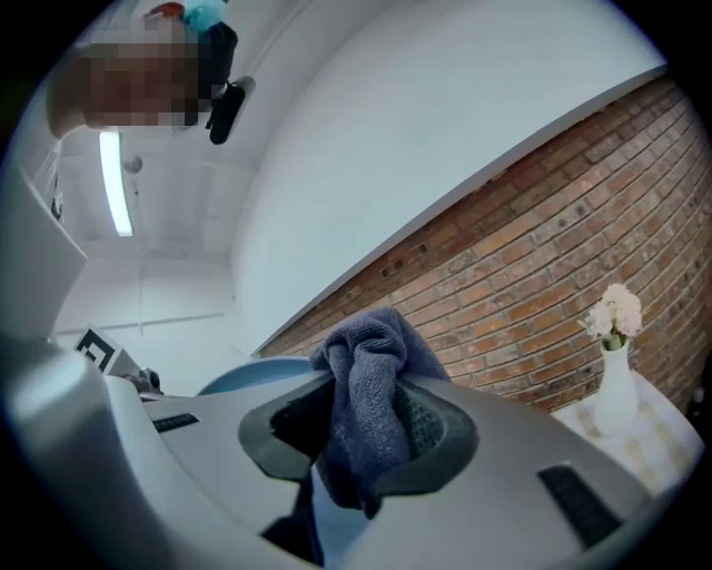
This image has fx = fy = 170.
Operator: Give me the depth of the plate @ (250, 373). Measure in centimetres. Answer in JSON.
Robot: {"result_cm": 12.8}
Operator: Give me the depth of the cloth @ (361, 408). Measure in centimetres. Answer in JSON.
Robot: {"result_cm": 7.6}
Operator: Say the depth of pixel (306, 173). Measure in centimetres. Answer in JSON.
Robot: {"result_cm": 88.0}
